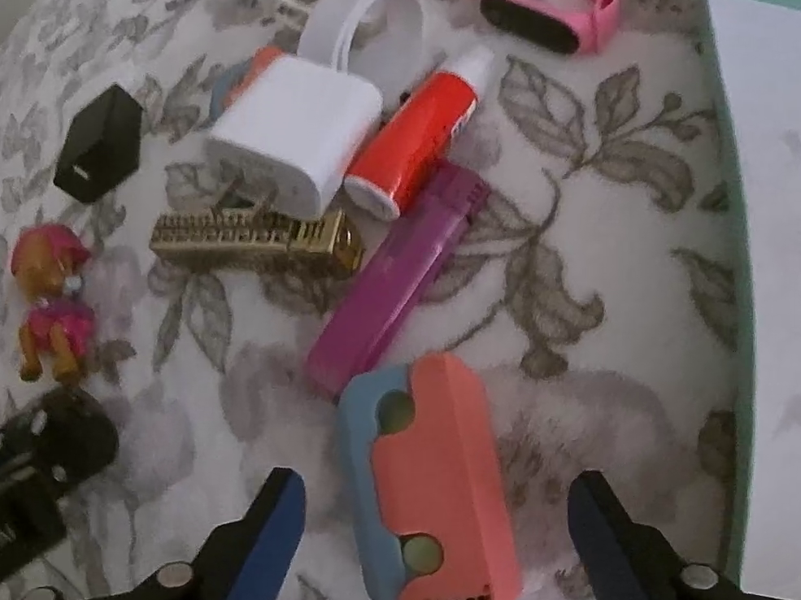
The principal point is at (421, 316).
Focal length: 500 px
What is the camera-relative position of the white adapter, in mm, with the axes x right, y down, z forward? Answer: (-39, -57, 127)
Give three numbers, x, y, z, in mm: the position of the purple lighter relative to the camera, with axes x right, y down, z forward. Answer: (-10, -20, 148)
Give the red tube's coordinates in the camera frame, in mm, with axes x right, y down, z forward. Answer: (-5, -60, 144)
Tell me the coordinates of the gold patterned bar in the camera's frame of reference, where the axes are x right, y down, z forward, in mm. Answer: (-55, -33, 153)
